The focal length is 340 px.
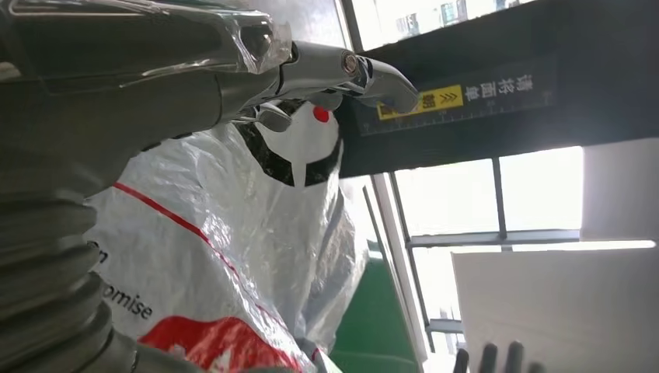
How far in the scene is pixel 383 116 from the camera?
0.357m
